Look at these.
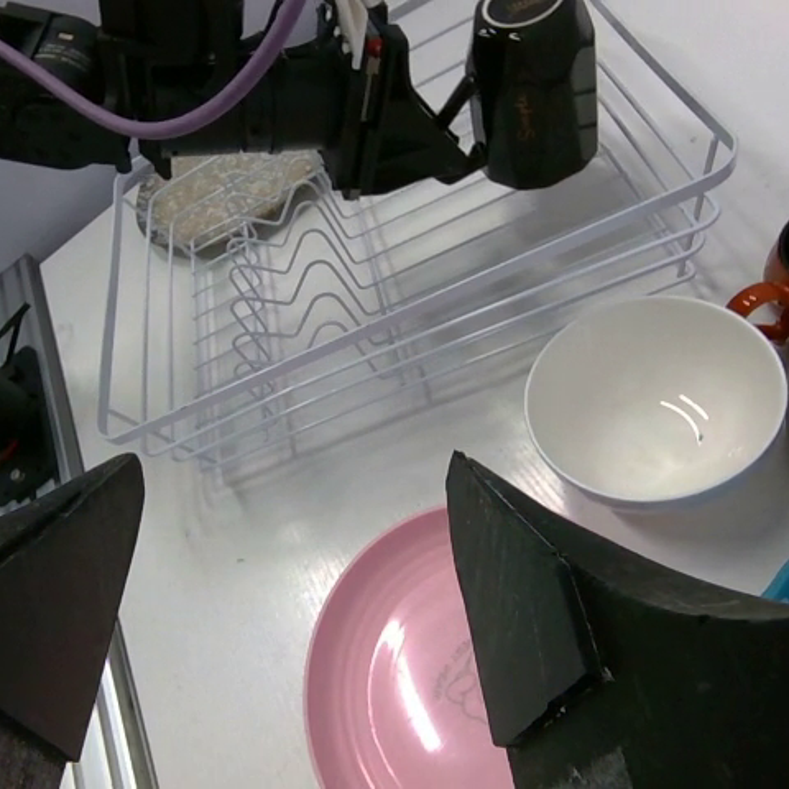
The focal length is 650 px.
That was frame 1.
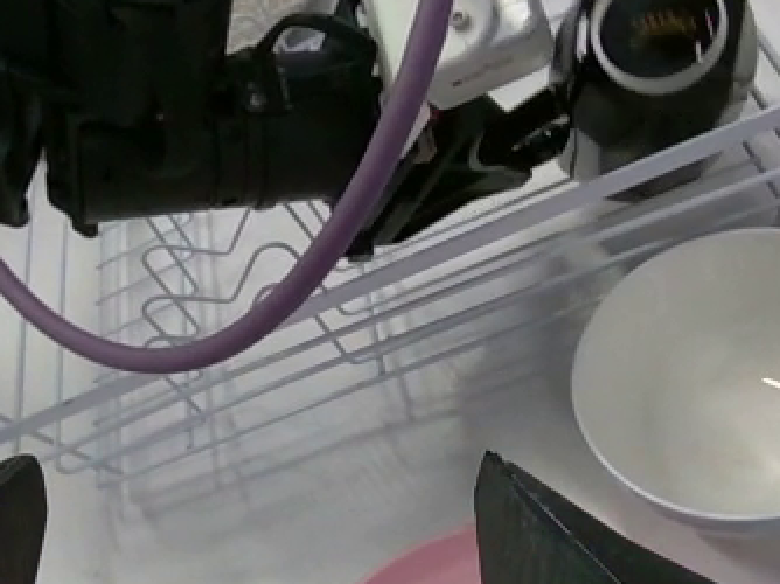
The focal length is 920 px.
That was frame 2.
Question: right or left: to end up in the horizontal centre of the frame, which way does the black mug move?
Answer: Left.

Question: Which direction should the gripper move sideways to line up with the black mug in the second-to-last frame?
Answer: Right.

